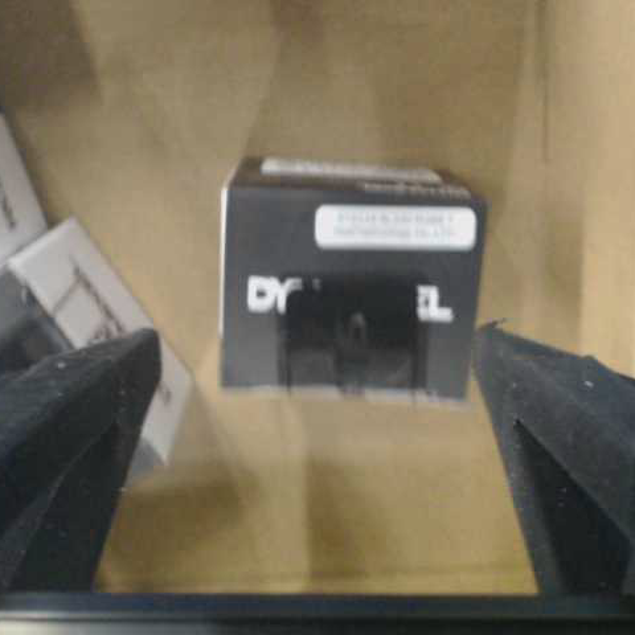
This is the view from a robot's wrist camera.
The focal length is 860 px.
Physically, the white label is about 35 mm in length.
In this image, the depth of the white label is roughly 188 mm.
